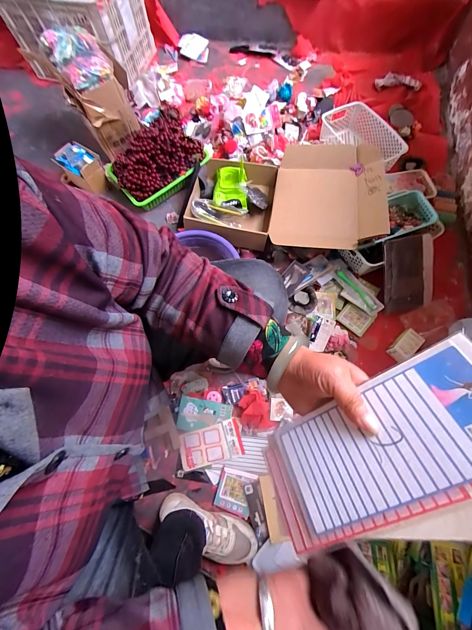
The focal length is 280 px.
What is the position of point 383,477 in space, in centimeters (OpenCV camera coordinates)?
(12.5, 13.7, 23.6)

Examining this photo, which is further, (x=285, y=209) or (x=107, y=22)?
(x=107, y=22)

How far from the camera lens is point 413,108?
117.9 cm

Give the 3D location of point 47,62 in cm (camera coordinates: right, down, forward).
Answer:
(-63.1, -84.5, 93.3)

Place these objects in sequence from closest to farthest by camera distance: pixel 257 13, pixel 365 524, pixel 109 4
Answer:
pixel 365 524, pixel 109 4, pixel 257 13

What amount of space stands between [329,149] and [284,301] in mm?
790

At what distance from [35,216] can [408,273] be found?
2.957ft

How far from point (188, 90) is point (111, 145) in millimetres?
542

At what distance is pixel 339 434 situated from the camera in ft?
0.88

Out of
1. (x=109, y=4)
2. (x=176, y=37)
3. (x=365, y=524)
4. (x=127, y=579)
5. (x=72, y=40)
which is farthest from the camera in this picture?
(x=176, y=37)

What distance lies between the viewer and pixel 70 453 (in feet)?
0.75

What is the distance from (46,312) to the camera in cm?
20.8

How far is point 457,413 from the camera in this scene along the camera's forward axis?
223 mm

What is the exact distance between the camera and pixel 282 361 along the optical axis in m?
0.30

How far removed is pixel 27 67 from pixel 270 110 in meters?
1.35

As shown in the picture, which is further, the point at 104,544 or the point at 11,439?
the point at 104,544

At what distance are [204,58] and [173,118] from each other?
59.8 cm

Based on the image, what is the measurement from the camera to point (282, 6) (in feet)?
3.96

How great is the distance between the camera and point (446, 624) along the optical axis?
0.54m

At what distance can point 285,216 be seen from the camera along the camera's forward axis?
910 mm

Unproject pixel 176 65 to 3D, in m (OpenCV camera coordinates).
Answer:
(-0.304, -1.274, 1.425)

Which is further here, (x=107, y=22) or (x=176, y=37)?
(x=176, y=37)

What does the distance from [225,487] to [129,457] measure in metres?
0.50
